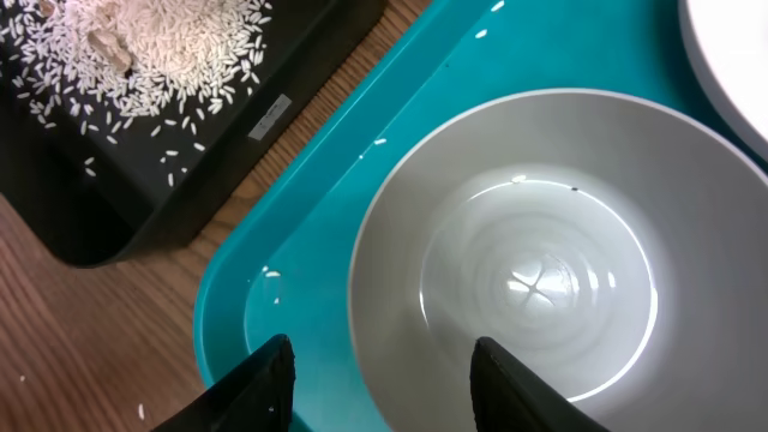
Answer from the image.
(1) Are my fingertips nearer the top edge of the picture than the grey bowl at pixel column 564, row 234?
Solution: No.
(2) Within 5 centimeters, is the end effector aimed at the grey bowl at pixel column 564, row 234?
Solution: No
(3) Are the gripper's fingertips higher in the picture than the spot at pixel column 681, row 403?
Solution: Yes.
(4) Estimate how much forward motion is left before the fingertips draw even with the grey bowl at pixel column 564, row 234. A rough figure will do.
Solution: Roughly 6 centimeters.
